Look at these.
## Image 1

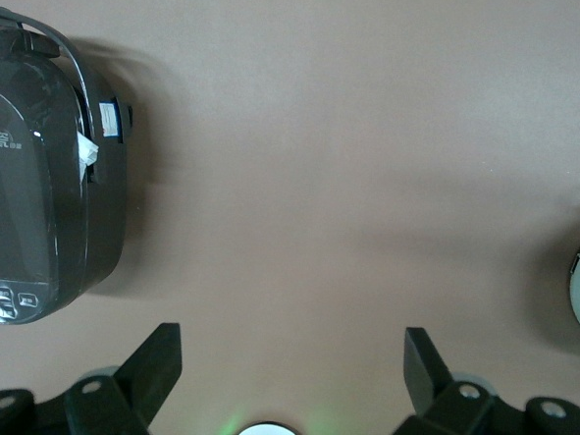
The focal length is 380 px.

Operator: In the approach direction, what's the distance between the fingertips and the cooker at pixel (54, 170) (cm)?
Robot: 27.9 centimeters
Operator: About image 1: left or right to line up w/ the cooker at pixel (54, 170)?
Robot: left
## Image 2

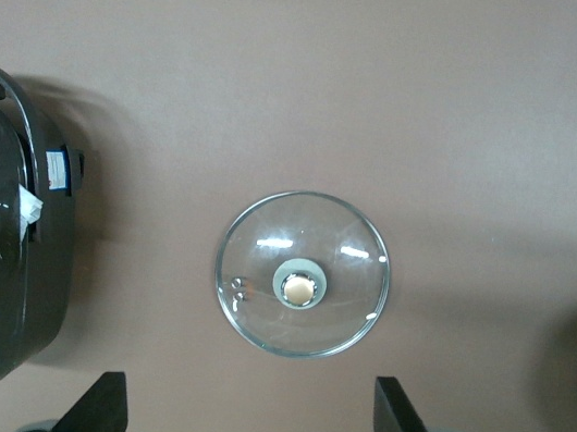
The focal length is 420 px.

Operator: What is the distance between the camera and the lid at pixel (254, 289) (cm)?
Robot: 60.0 centimeters
